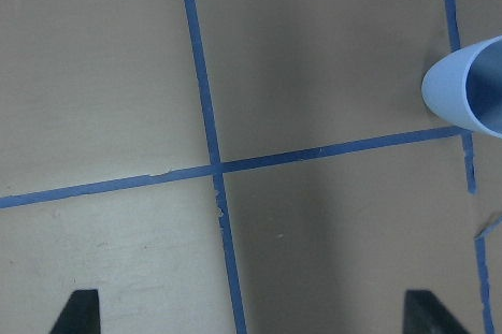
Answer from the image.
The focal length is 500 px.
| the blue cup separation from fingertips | 16.0 inches |
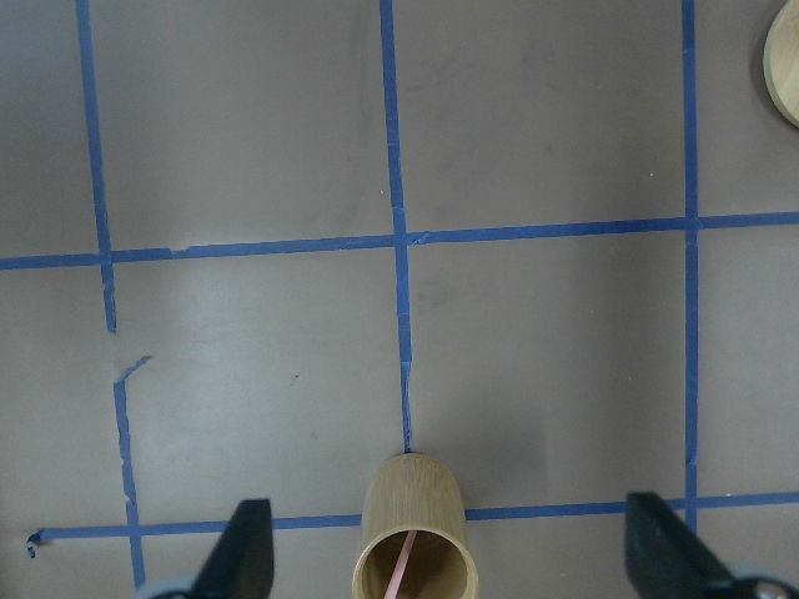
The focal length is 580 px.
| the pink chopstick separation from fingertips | 11.5 inches |
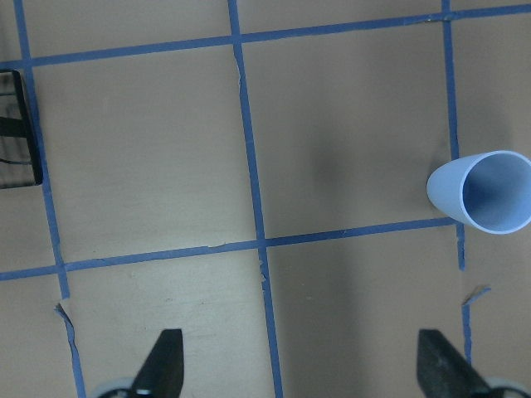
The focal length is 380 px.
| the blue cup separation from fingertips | 15.0 inches |
